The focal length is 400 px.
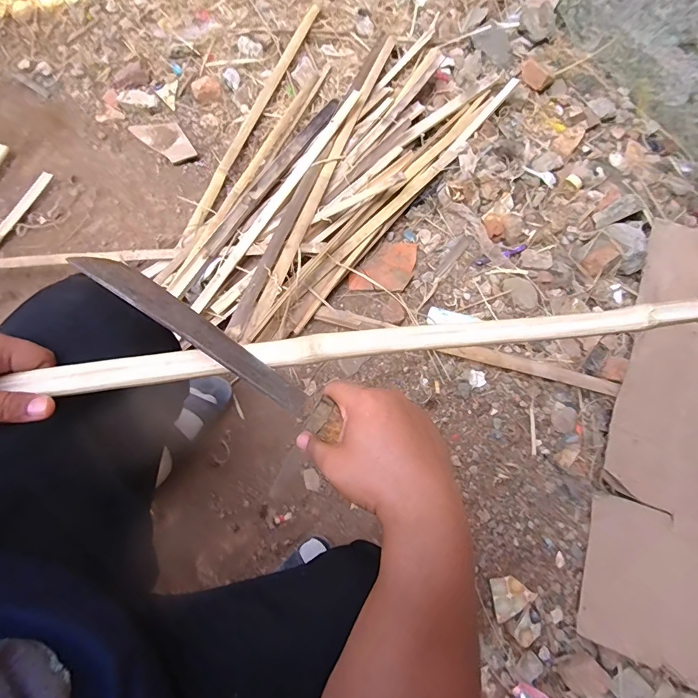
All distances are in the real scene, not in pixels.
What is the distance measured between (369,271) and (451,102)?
0.510m

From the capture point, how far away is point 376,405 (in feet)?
0.993

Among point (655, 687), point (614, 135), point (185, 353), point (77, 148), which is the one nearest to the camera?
point (185, 353)

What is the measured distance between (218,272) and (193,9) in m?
0.835

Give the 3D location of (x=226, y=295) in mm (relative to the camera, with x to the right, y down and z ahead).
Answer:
(-241, -104, 795)

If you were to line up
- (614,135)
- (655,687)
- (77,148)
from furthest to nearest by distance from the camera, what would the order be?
1. (614,135)
2. (77,148)
3. (655,687)

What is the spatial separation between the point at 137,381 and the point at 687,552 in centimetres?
91.5

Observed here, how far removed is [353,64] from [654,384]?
3.374 feet

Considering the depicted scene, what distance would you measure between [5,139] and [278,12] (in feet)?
2.468

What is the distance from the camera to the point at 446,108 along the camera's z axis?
0.998 m

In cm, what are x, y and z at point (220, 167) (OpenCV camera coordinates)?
(-29.6, -41.6, 92.7)

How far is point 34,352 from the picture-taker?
32.0cm

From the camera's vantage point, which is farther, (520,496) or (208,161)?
(208,161)

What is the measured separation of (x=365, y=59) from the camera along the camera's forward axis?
3.422 feet

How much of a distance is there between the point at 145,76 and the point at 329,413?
3.635 ft

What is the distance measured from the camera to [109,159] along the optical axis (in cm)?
95.9

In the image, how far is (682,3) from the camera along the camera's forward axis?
956 millimetres

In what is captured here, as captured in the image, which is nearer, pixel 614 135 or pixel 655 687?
pixel 655 687

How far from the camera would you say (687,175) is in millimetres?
1028

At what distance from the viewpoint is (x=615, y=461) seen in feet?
2.552

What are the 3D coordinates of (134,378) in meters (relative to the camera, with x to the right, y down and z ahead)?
(-0.173, 0.024, 0.326)

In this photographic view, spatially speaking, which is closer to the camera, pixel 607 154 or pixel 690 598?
pixel 690 598

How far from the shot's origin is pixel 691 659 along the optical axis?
0.638 meters
